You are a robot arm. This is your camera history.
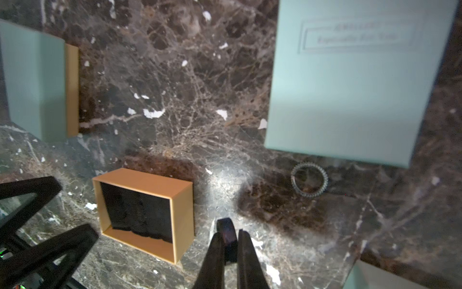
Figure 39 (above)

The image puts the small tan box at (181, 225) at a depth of 11.4 centimetres.
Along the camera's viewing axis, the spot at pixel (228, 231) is 9.1 centimetres out.
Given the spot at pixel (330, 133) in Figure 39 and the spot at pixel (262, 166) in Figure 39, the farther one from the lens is the spot at pixel (262, 166) in Figure 39.
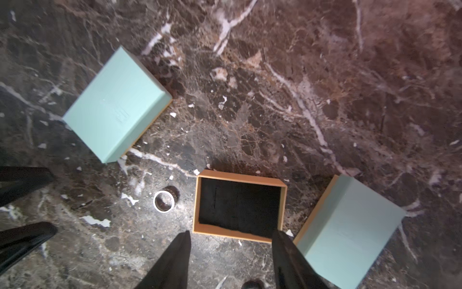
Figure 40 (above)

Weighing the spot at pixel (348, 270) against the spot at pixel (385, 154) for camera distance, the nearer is the spot at pixel (348, 270).
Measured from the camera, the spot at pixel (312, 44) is 15.3 centimetres away.
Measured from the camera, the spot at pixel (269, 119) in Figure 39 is 6.9 centimetres away.
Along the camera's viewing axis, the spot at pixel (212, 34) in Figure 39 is 9.9 centimetres out.
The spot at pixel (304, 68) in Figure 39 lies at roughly 6.1 centimetres from the camera.
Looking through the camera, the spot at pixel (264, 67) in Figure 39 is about 9.2 centimetres away.
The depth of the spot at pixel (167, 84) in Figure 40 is 16.2 centimetres.
